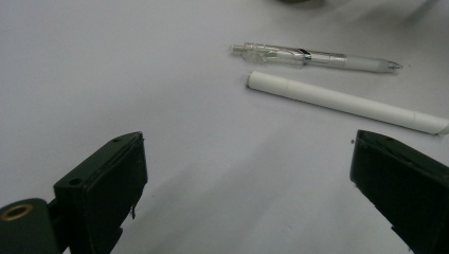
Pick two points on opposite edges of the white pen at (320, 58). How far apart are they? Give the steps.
Real size ≈ 14.8 cm
Edges: (232, 49), (400, 68)
Apparent size = sqrt((400 - 232)^2 + (68 - 49)^2) = 169 px
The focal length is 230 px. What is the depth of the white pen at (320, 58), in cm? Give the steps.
Depth = focal length * real size / apparent size = 230 * 14.8 / 169 = 20.1 cm
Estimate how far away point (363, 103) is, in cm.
16.0
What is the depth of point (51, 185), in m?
0.117
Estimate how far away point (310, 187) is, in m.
0.132
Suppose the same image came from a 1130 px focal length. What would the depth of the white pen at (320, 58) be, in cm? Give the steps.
Depth = focal length * real size / apparent size = 1130 * 14.8 / 169 = 99.0 cm
